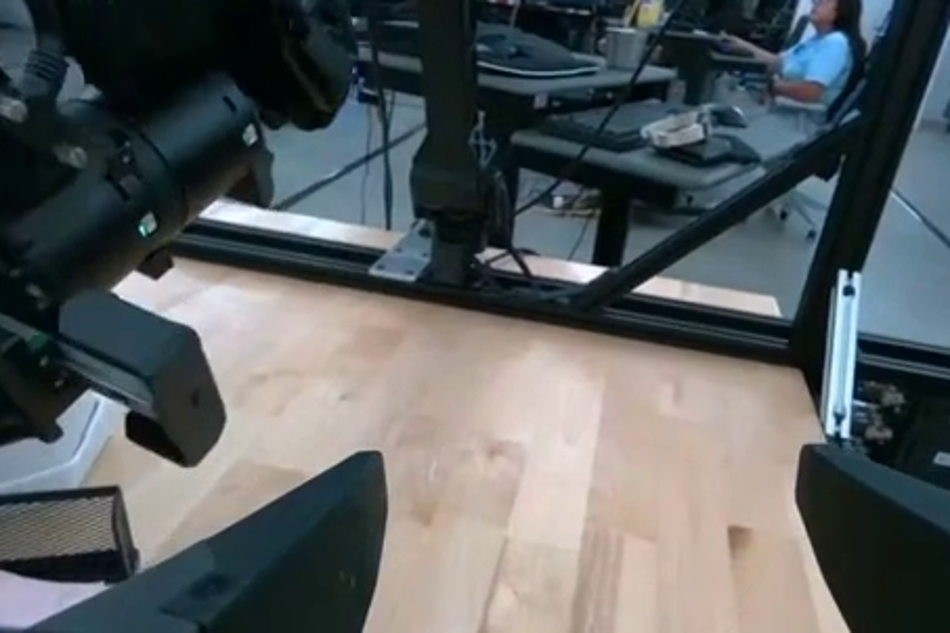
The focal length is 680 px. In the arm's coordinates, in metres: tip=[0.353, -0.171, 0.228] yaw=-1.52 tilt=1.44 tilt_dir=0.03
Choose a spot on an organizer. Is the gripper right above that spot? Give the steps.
Organizer: pixel (51, 535)
Where the gripper would land: below the picture
Error right in the picture: about -0.222 m
Error up in the picture: about 0.172 m
Picture right, in the arm's axes = (cos(yaw), sin(yaw)) = (cos(-1.52), sin(-1.52)) = (0.051, -0.999)
Picture up, in the arm's axes = (-sin(yaw), cos(yaw)) = (0.999, 0.051)
Move = error right * picture right + error up * picture up = -0.222 * (0.051, -0.999) + 0.172 * (0.999, 0.051) = (0.161, 0.231) m
Goal = tip + move = (0.353, -0.171) + (0.161, 0.231) = (0.514, 0.060) m
Length of the move = sqrt(0.161^2 + 0.231^2) = 0.282 m
Lined up (within 0.02 m)? 0.282 >= 0.02, so no
